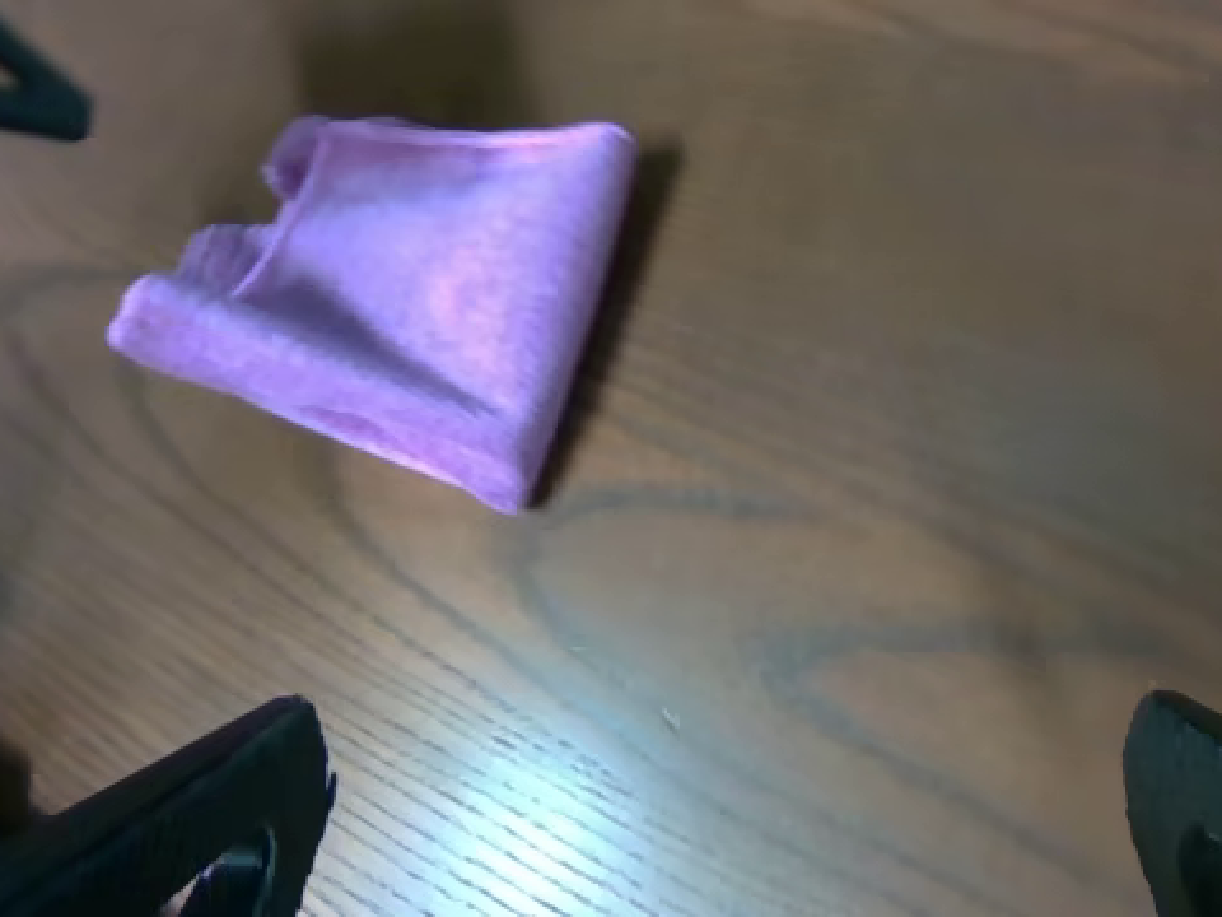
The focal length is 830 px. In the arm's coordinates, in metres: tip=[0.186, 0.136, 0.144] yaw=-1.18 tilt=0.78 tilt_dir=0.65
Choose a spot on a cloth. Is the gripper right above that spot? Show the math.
Cloth: at (383, 317)
Spot straight below the gripper: (844, 739)
Gap right in the picture: about -0.152 m
Gap up in the picture: about 0.138 m
Picture right, in the arm's axes = (cos(yaw), sin(yaw)) = (cos(-1.18), sin(-1.18)) = (0.381, -0.925)
Picture up, in the arm's axes = (-sin(yaw), cos(yaw)) = (0.925, 0.381)
Move = gap right * picture right + gap up * picture up = -0.152 * (0.381, -0.925) + 0.138 * (0.925, 0.381) = (0.070, 0.193) m
New position = tip + move = (0.186, 0.136) + (0.070, 0.193) = (0.256, 0.329) m
Distance to move = sqrt(0.070^2 + 0.193^2) = 0.205 m
Lined up (within 0.02 m)? 0.205 >= 0.02, so no
